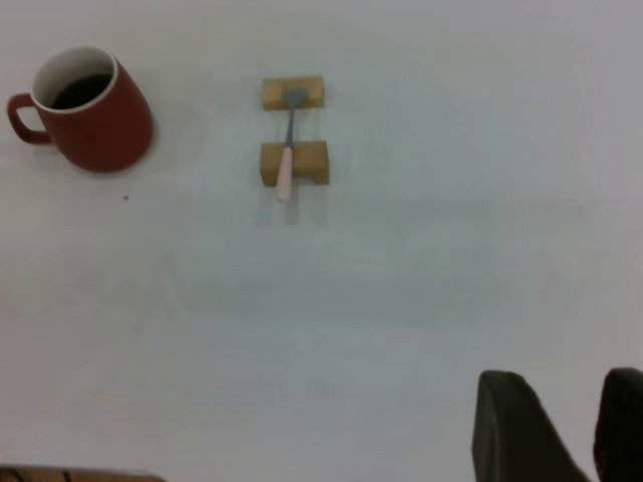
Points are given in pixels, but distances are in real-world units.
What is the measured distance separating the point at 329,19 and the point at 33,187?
0.36m

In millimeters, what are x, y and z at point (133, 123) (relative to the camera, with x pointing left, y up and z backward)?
(173, 117, -581)

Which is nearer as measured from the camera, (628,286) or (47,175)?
(628,286)

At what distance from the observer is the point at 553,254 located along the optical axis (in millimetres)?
531

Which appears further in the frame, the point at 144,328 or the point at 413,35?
the point at 413,35

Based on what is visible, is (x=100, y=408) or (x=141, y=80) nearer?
(x=100, y=408)

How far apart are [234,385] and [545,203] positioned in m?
0.32

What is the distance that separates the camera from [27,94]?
22.98 inches

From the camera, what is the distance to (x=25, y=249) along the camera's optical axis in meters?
0.57

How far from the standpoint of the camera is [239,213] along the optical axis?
0.57 m

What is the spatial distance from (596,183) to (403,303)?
0.707 ft

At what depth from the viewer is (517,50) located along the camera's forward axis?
0.65m

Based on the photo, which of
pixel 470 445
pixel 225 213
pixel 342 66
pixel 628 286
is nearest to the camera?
pixel 470 445

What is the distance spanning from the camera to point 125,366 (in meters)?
0.51

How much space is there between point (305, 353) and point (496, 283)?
0.567 ft

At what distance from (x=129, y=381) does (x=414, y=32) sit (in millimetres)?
466

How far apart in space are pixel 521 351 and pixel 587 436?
0.07 meters

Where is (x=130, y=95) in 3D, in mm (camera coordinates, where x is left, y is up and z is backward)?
(173, 140, -571)

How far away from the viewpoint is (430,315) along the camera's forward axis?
0.51 meters

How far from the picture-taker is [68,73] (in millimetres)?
586

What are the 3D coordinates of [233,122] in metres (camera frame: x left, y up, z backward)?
(0.085, 0.128, -0.631)

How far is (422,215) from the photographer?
1.837 ft

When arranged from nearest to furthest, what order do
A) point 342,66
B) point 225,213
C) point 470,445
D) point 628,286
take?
point 470,445 < point 628,286 < point 225,213 < point 342,66
